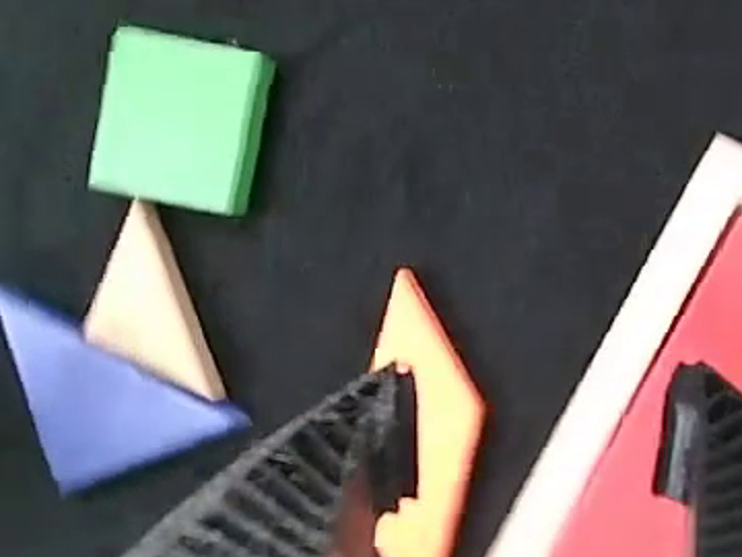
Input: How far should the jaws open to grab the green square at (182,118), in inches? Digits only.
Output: 1.4
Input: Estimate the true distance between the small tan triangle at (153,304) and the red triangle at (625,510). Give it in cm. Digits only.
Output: 11.5
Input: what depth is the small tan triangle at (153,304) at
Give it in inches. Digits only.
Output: 8.4
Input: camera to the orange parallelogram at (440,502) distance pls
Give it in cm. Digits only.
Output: 20.3
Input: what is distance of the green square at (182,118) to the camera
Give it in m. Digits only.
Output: 0.205
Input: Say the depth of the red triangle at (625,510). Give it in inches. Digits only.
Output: 7.7
